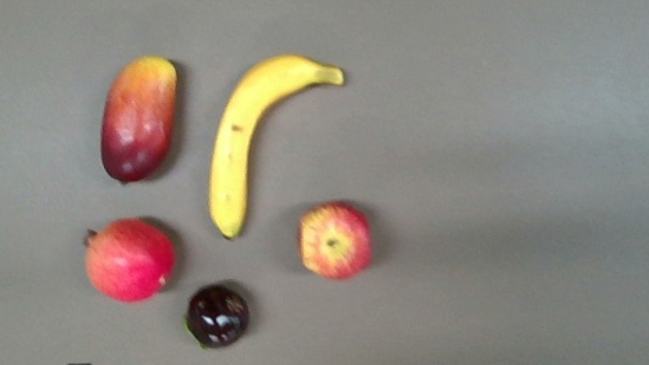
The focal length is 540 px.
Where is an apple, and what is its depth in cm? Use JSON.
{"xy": [334, 229], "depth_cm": 47.1}
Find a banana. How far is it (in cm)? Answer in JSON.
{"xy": [279, 77], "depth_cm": 49.1}
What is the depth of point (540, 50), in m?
0.506
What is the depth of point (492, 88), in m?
0.512
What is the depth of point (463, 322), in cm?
52.9
